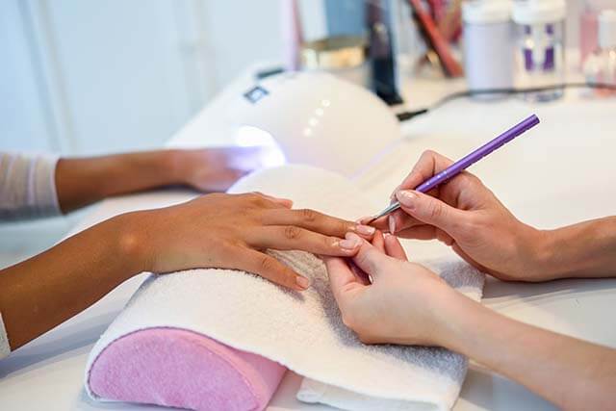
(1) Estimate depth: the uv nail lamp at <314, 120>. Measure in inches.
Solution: ~48.9 in
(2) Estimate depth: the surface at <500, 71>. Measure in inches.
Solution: ~56.1 in
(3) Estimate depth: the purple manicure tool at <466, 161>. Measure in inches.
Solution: ~38.6 in
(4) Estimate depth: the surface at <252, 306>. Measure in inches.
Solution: ~35.8 in
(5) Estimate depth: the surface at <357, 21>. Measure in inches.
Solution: ~62.5 in
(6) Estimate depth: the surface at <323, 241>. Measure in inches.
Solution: ~38.2 in
